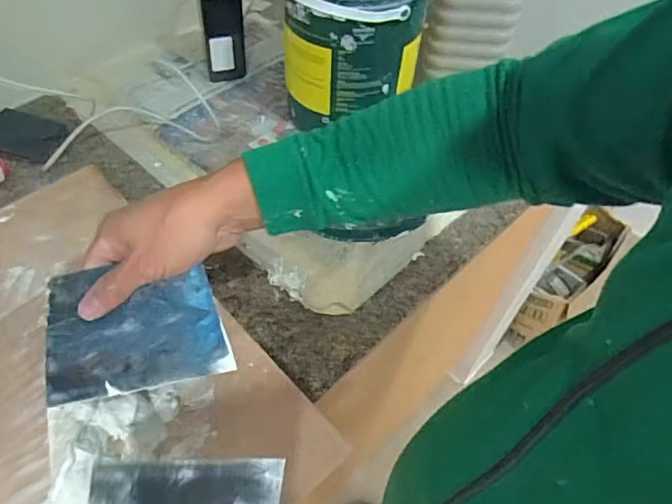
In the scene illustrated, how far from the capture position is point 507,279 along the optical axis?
1.382 metres

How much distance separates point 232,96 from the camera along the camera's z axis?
740mm

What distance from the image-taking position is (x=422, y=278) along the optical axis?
619 mm

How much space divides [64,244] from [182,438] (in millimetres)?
261

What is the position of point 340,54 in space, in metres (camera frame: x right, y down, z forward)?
(0.004, -0.216, 0.591)

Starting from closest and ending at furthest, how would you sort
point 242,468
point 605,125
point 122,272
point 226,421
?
point 605,125, point 242,468, point 122,272, point 226,421

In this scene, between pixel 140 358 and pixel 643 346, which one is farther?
pixel 140 358

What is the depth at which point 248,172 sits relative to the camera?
391 mm

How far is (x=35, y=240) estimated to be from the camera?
22.67 inches

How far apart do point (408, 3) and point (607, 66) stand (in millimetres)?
299

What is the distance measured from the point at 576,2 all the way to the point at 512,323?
85.6 centimetres

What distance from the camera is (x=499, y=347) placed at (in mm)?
1542

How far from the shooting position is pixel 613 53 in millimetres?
307

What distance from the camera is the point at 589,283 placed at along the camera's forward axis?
1.456 m

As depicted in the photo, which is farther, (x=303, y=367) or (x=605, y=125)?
(x=303, y=367)

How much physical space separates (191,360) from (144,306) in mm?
56

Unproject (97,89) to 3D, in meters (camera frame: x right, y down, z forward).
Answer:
(-0.350, -0.238, 0.767)

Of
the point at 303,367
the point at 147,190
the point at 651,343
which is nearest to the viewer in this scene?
the point at 651,343

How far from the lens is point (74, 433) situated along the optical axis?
0.438 m

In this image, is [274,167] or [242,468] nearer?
[242,468]

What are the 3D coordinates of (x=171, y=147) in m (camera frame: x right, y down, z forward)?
(-0.213, -0.134, 0.684)

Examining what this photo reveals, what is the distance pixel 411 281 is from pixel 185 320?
28.3 cm

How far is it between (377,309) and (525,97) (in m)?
0.288
